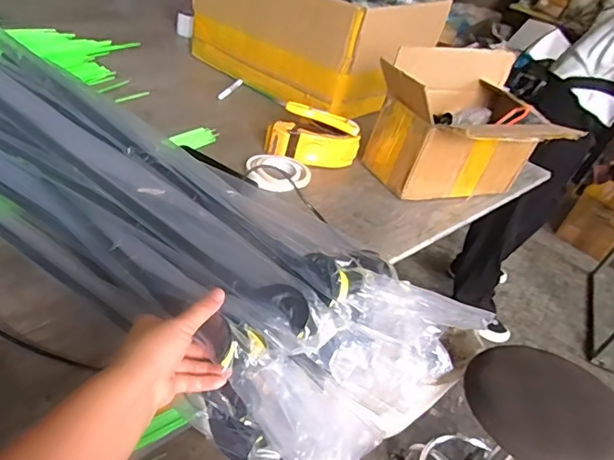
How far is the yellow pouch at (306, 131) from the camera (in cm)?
90.8
